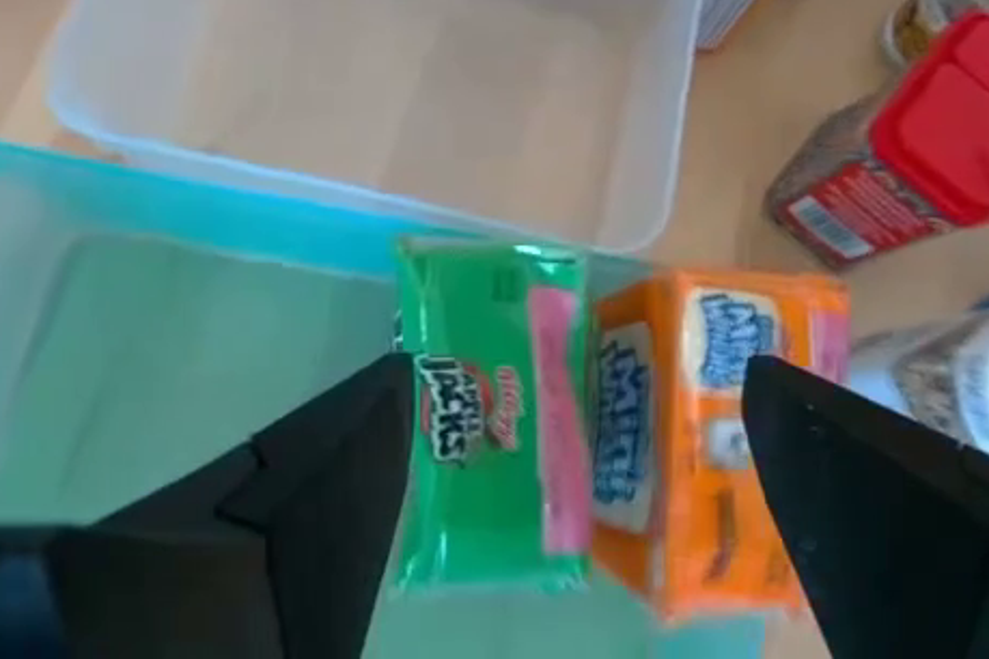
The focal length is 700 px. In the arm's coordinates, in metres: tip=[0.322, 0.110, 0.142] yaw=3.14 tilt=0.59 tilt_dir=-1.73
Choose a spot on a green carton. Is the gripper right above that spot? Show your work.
Green carton: at (488, 449)
Where the gripper would land: (560, 394)
Offset right in the image: about -0.014 m
Offset up in the image: about -0.011 m
Image right, in the arm's axes = (cos(yaw), sin(yaw)) = (cos(3.14), sin(3.14)) = (-1.000, 0.002)
Image up, in the arm's axes = (-sin(yaw), cos(yaw)) = (-0.002, -1.000)
Move = offset right * image right + offset up * image up = -0.014 * (-1.000, 0.002) + (-0.011) * (-0.002, -1.000) = (0.014, 0.011) m
Goal = tip + move = (0.322, 0.110) + (0.014, 0.011) = (0.336, 0.121) m
Length of the move = sqrt(0.014^2 + 0.011^2) = 0.018 m
Lined up (within 0.02 m)? 0.018 < 0.02, so yes
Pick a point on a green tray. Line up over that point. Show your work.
Green tray: at (95, 315)
Where the gripper would land: (560, 394)
Offset right in the image: about -0.147 m
Offset up in the image: about 0.032 m
Image right, in the arm's axes = (cos(yaw), sin(yaw)) = (cos(3.14), sin(3.14)) = (-1.000, 0.002)
Image up, in the arm's axes = (-sin(yaw), cos(yaw)) = (-0.002, -1.000)
Move = offset right * image right + offset up * image up = -0.147 * (-1.000, 0.002) + 0.032 * (-0.002, -1.000) = (0.147, -0.032) m
Goal = tip + move = (0.322, 0.110) + (0.147, -0.032) = (0.469, 0.078) m
Length of the move = sqrt(0.147^2 + (-0.032)^2) = 0.150 m
Lined up already (within 0.02 m)? 0.150 >= 0.02, so no
